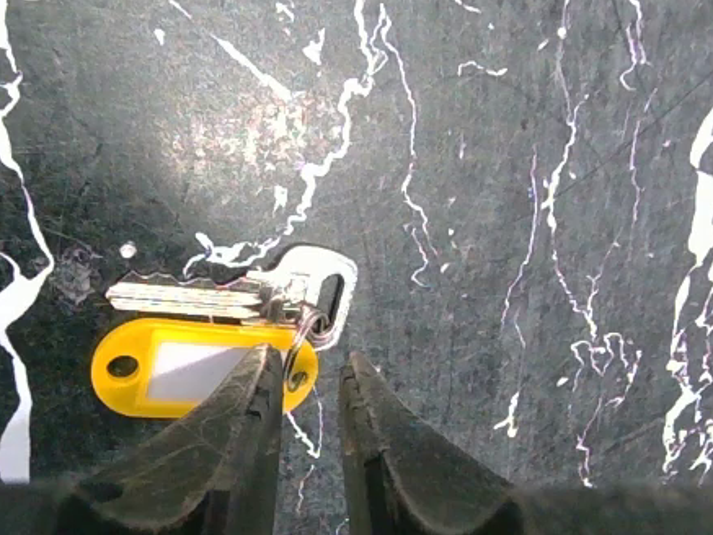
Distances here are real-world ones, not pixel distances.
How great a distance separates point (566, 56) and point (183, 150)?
3.60 inches

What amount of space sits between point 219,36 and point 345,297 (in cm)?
6.2

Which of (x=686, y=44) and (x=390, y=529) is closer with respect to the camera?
(x=390, y=529)

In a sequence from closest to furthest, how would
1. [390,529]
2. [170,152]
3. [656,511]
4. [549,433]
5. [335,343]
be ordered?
1. [656,511]
2. [390,529]
3. [170,152]
4. [335,343]
5. [549,433]

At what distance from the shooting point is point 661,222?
0.672 feet

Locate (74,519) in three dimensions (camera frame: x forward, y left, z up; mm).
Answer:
(37, 15, -14)

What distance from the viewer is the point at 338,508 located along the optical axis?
186 mm

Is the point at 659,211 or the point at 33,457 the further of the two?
the point at 659,211

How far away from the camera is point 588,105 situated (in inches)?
6.82

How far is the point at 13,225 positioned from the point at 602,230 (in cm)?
14.6

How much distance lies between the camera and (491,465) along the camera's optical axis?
8.33 inches

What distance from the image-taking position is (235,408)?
0.103 meters

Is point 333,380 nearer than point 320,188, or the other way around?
point 320,188

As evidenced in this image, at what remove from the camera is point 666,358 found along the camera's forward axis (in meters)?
0.234

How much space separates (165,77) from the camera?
0.122m

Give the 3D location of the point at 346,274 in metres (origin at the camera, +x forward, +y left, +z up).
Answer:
(0.157, 0.002, -0.002)

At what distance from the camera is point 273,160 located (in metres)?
0.138

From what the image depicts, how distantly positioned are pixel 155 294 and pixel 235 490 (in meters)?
0.063

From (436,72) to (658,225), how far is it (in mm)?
93

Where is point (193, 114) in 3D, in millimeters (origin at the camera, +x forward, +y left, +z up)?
(127, 30, 28)

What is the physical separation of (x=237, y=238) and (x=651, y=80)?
113 mm

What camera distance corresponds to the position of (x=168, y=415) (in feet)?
0.464

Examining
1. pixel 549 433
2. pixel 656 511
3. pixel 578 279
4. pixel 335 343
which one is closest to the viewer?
pixel 656 511
